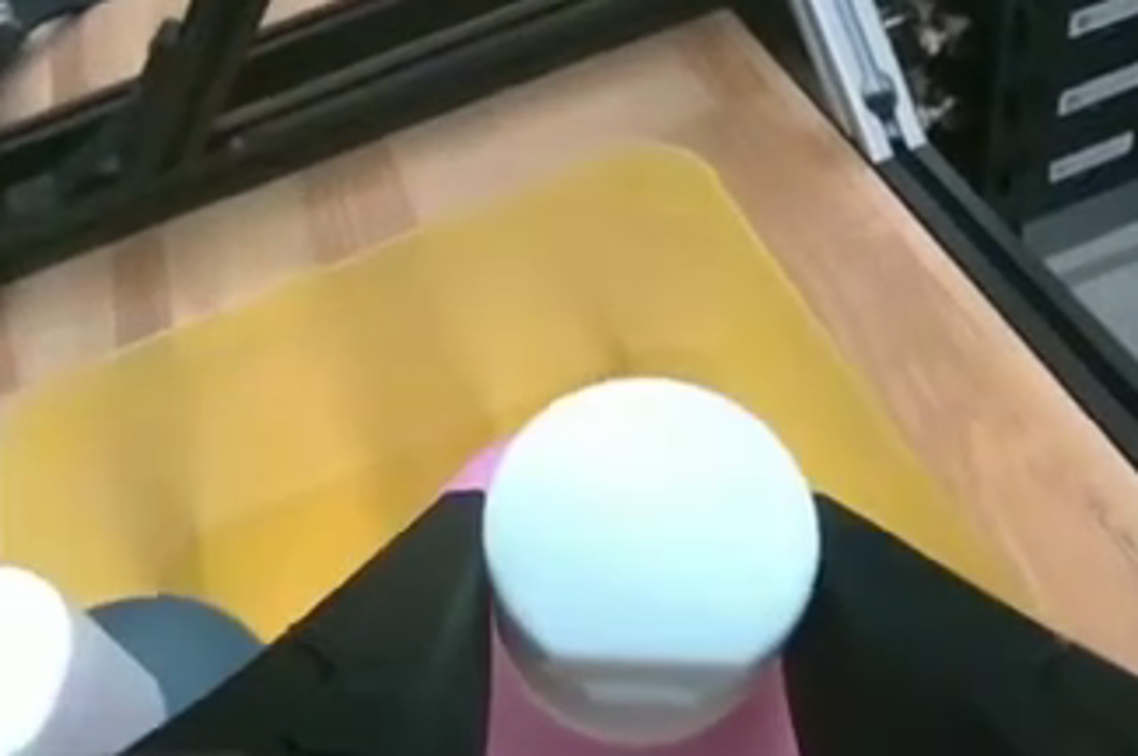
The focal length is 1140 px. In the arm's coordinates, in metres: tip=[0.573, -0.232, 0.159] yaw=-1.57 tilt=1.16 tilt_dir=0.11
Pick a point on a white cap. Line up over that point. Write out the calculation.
White cap: at (649, 516)
Spot straight below the gripper: (661, 530)
Error right in the picture ~ 0.001 m
Error up in the picture ~ -0.010 m
Picture right, in the arm's axes = (cos(yaw), sin(yaw)) = (cos(-1.57), sin(-1.57)) = (0.001, -1.000)
Picture up, in the arm's axes = (-sin(yaw), cos(yaw)) = (1.000, 0.001)
Move = error right * picture right + error up * picture up = 0.001 * (0.001, -1.000) + (-0.010) * (1.000, 0.001) = (-0.010, -0.001) m
Target = tip + move = (0.573, -0.232) + (-0.010, -0.001) = (0.563, -0.233) m
Distance to move = sqrt((-0.010)**2 + (-0.001)**2) = 0.010 m
Lined up before moving (within 0.02 m)? 0.010 < 0.02, so yes
